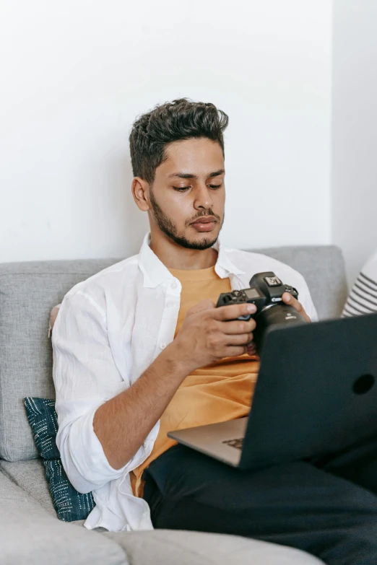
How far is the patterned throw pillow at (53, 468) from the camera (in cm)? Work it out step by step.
Opposite edges: (35, 397), (80, 520)
Real size ~ 27.4 cm
Apparent size = sqrt((80 - 35)**2 + (520 - 397)**2) = 131 px
Focal length ~ 690 px
Distance from the camera = focal length * real size / apparent size = 690 * 27.4 / 131 = 144.3 cm
